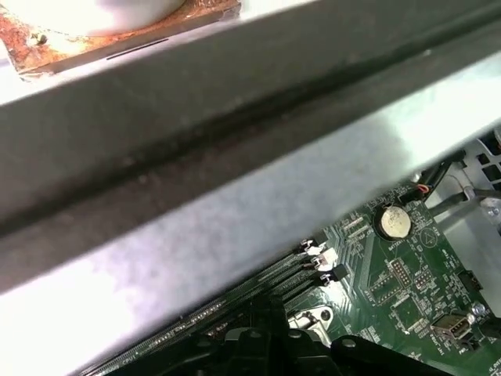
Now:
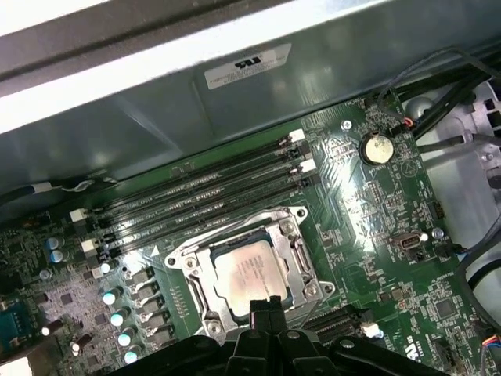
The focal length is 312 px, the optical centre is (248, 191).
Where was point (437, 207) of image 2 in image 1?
[471, 278]
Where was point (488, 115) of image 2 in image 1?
[484, 169]
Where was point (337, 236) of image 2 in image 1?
[373, 336]
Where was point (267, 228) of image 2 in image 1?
hidden
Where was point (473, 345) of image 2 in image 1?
out of view
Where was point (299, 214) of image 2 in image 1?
[323, 317]
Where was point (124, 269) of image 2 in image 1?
out of view
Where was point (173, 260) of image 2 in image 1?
out of view
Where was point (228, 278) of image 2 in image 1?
out of view
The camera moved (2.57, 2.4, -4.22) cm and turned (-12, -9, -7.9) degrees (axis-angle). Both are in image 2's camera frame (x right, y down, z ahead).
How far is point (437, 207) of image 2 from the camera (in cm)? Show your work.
In image 1: (471, 278)
Lens distortion: small
Without the rotation = (471, 278) rotated by (12, 9, 7.9) degrees = (529, 253)
Disparity in x = 529 - 437 = 92 px
Pixels from centre = 529 - 248 = 281 px
Depth = (focal length × move right - pixels from centre × move ahead) / disparity = (312 × 2.57 - 281 × (-4.22)) / 92 = (801.84 - (-1185.82)) / 92 = 1987.66 / 92 = 21.6 cm
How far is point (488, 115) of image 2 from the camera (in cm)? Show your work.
In image 1: (484, 169)
Lens distortion: small
Without the rotation = (484, 169) rotated by (12, 9, 7.9) degrees = (587, 136)
Disparity in x = 587 - 488 = 99 px
Pixels from centre = 587 - 248 = 339 px
Depth = (focal length × move right - pixels from centre × move ahead) / disparity = (312 × 2.57 - 339 × (-4.22)) / 99 = (801.84 - (-1430.58)) / 99 = 2232.42 / 99 = 22.5 cm
